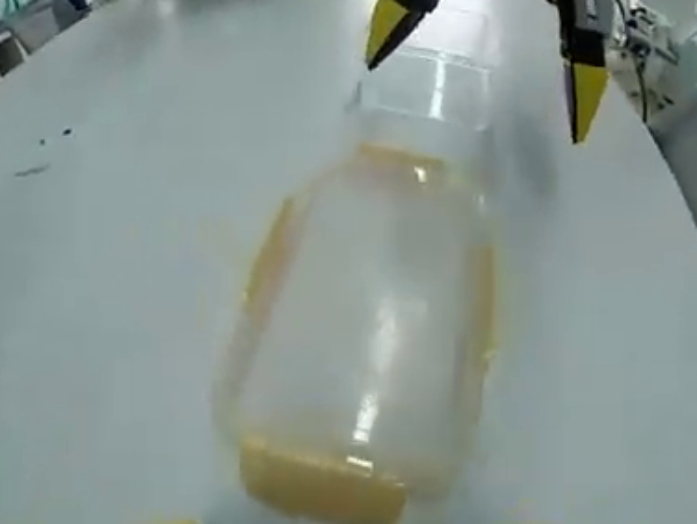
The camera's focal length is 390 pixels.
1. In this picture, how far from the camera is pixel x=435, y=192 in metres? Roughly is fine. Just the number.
0.23
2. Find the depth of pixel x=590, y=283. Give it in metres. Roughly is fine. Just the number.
0.20
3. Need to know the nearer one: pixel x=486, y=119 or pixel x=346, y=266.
pixel x=346, y=266
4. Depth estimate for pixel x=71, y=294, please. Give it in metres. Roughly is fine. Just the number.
0.19
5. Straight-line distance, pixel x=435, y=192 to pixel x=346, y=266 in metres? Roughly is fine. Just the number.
0.08
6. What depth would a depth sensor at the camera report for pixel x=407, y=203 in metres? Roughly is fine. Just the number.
0.23
